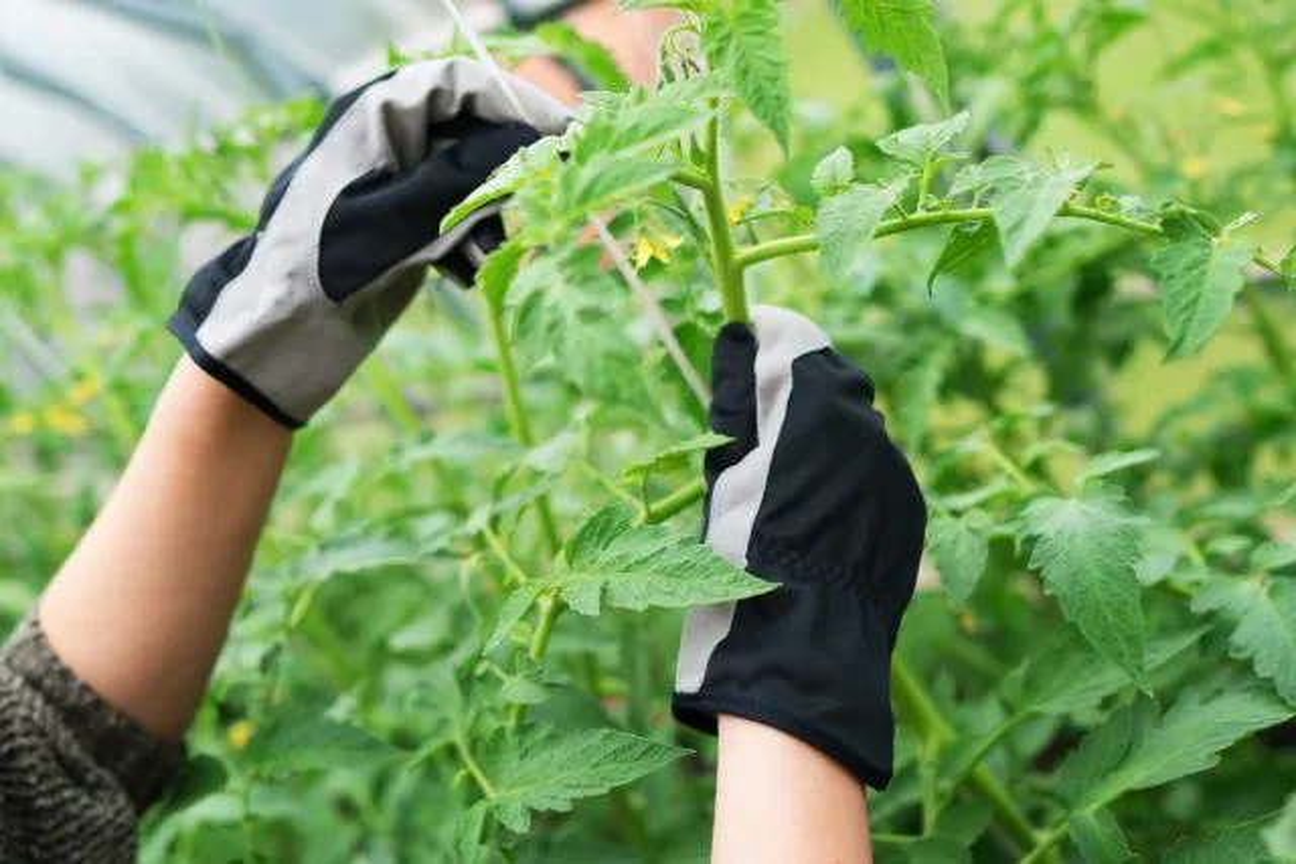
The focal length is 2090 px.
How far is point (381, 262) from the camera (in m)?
1.07
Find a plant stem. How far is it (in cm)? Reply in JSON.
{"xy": [948, 217], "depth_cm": 88.0}
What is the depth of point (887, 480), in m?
0.95
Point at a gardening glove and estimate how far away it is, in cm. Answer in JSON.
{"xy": [804, 543], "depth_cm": 92.4}
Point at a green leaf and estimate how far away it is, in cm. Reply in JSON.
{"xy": [644, 569], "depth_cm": 90.6}
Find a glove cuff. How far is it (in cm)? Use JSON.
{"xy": [780, 721], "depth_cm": 88.9}
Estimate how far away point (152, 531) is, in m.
1.13
